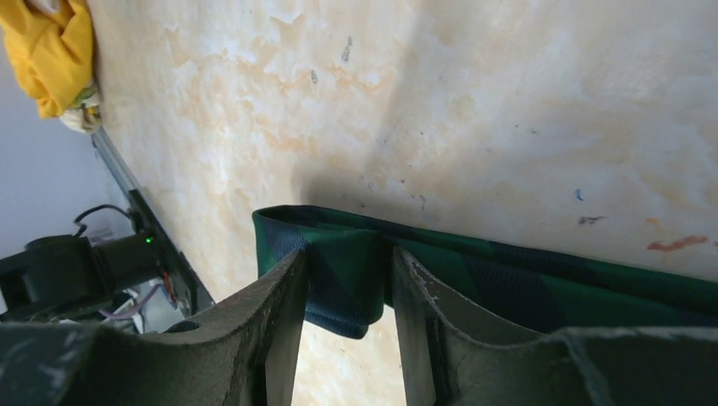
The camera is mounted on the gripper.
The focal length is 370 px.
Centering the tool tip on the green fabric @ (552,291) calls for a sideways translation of 61 mm to the right.
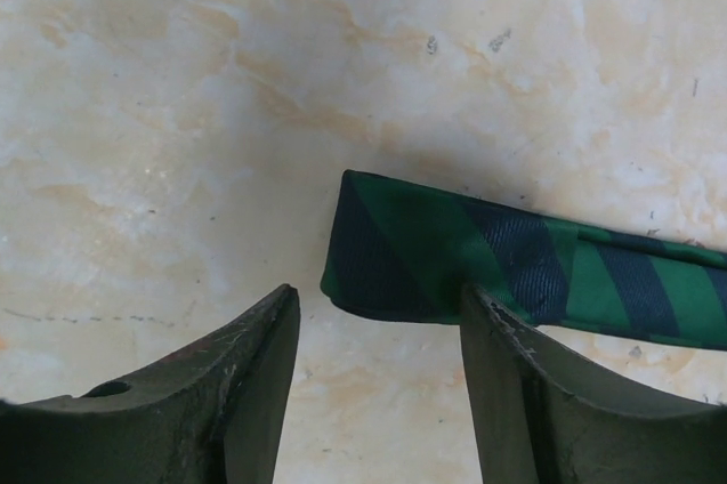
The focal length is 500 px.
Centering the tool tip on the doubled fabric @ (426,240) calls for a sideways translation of 15 mm to the right.
